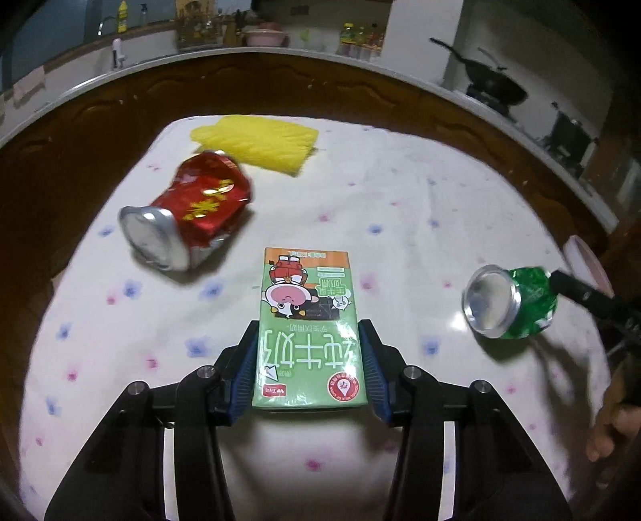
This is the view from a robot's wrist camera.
### How far does the counter seen at (x=281, y=72) lie from the point of view of this shot? (in m)
0.958 m

### Tell me how far it is between point (x=206, y=186) and point (x=516, y=249). (in m)
0.359 m

### Is point (x=388, y=430) nearer the camera than point (x=182, y=137), or is it the reverse?
point (x=388, y=430)

### depth check: the white flowered cloth seen at (x=401, y=209) beyond point (x=158, y=292)? Reply YES or NO.
YES

### Give a pixel on a green milk carton, and its distance along the optical axis in m.
(x=307, y=329), 0.108 m

